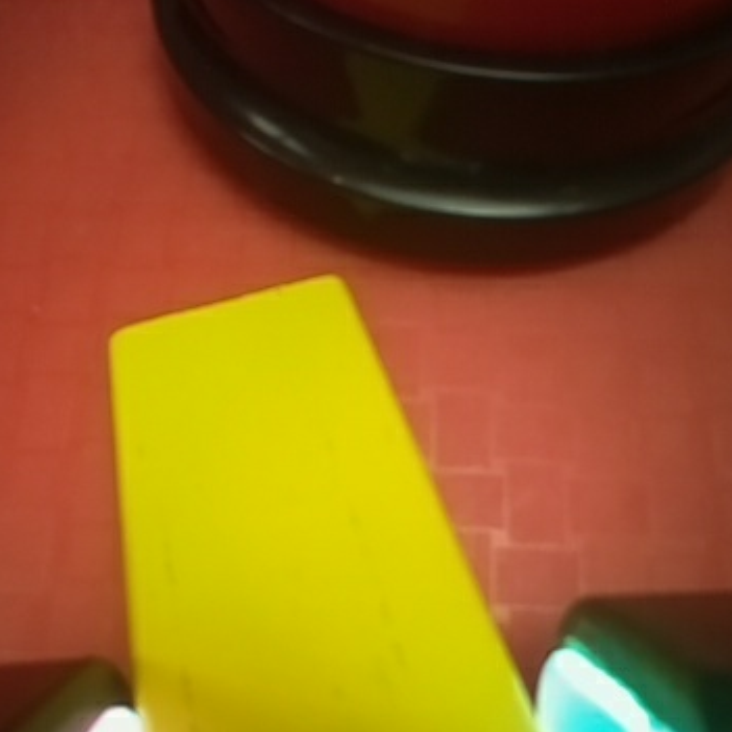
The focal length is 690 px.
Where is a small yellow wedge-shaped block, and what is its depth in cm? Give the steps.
Location: (334, 710)
Edges: (131, 638), (461, 553)
Size in pixels = sqrt((461 - 131)**2 + (638 - 553)**2) = 341 px
Real size ~ 3.0 cm
Distance = focal length * real size / size in pixels = 690 * 3.0 / 341 = 6.1 cm
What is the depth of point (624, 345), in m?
0.08
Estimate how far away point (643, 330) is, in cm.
8.2
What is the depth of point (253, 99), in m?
0.07
